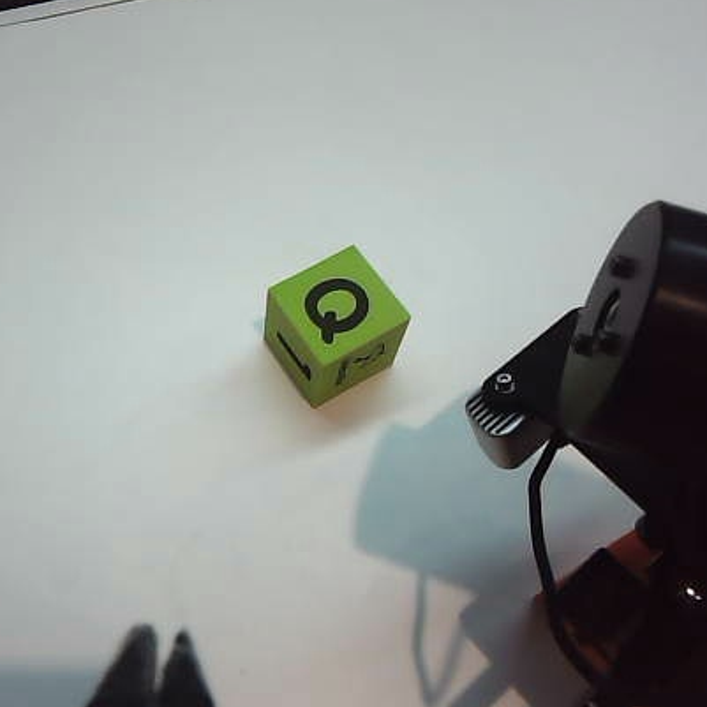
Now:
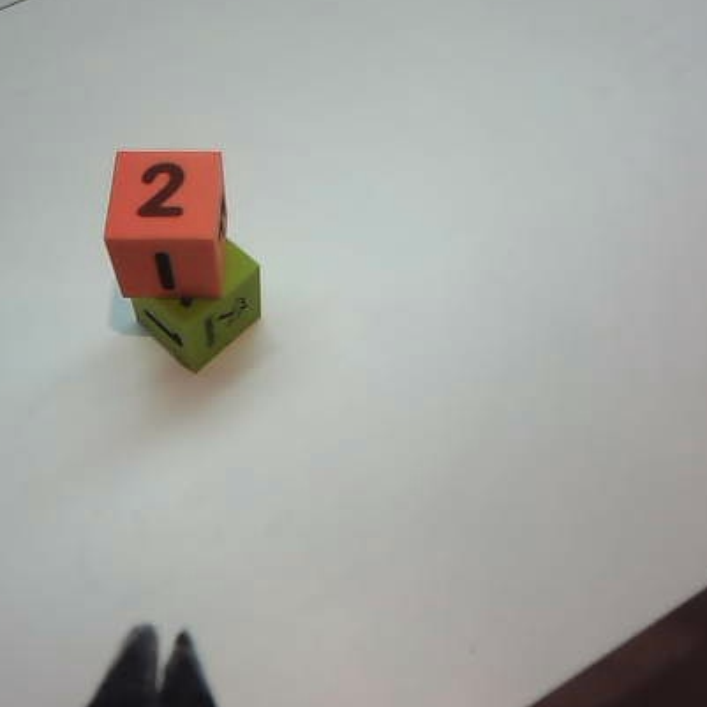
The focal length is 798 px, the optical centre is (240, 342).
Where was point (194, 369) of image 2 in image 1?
[314, 404]
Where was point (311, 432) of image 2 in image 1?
[427, 495]
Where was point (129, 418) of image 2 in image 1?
[241, 442]
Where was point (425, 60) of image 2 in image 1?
[601, 121]
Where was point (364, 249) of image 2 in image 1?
[509, 311]
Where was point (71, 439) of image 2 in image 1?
[180, 452]
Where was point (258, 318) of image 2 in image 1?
[390, 365]
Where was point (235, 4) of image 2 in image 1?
[408, 27]
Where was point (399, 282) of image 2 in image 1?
hidden
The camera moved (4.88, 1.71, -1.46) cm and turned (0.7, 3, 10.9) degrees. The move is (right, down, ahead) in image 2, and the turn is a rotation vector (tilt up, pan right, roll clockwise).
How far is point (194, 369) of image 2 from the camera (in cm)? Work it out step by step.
Same point in image 1: (314, 404)
Lens distortion: small
Without the rotation = (314, 404) rotated by (-0.7, -3, -10.9) degrees = (284, 402)
Parallax in x = 284 − 194 = 90 px
Pixels from centre = 284 − 240 = 44 px
Depth = (focal length × move right − pixels from centre × move ahead) / parallax = (798 × 4.88 − 44 × (-1.46)) / 90 = (3894.24 − (-64.24)) / 90 = 3958.48 / 90 = 44.0 cm
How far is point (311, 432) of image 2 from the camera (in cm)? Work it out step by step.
Same point in image 1: (427, 495)
Lens distortion: small
Without the rotation = (427, 495) rotated by (-0.7, -3, -10.9) degrees = (410, 469)
Parallax in x = 410 − 311 = 99 px
Pixels from centre = 410 − 240 = 170 px
Depth = (focal length × move right − pixels from centre × move ahead) / parallax = (798 × 4.88 − 170 × (-1.46)) / 99 = (3894.24 − (-248.2)) / 99 = 4142.44 / 99 = 41.8 cm
